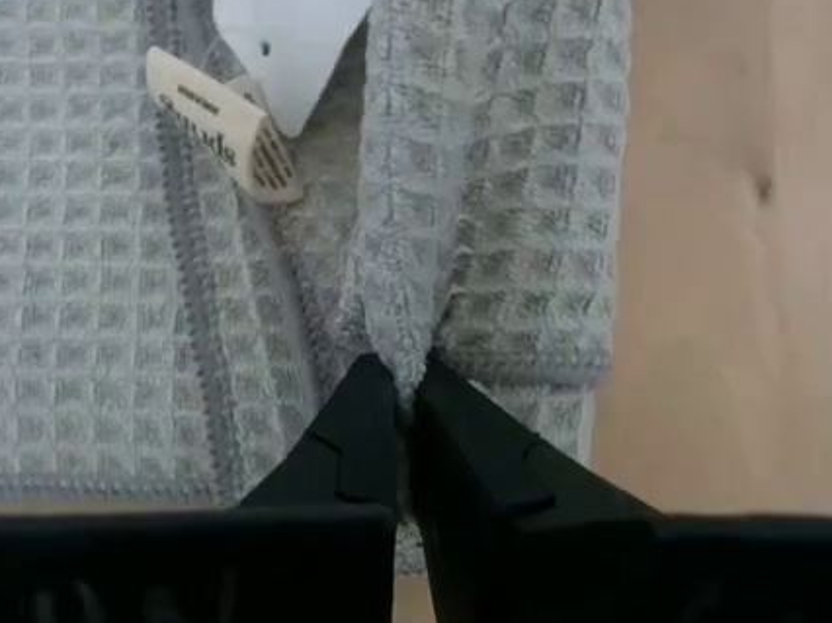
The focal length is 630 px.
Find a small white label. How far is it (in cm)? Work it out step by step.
Pixel: (209, 110)
Edge pixels: (157, 47), (302, 192)
Apparent size = sqrt((302 - 157)^2 + (192 - 47)^2) = 205 px
Physical size ≈ 3.9 cm
Distance = focal length * physical size / apparent size = 630 * 3.9 / 205 = 12.0 cm
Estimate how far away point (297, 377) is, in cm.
12.2
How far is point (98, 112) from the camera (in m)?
0.130
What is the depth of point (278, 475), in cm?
6.6
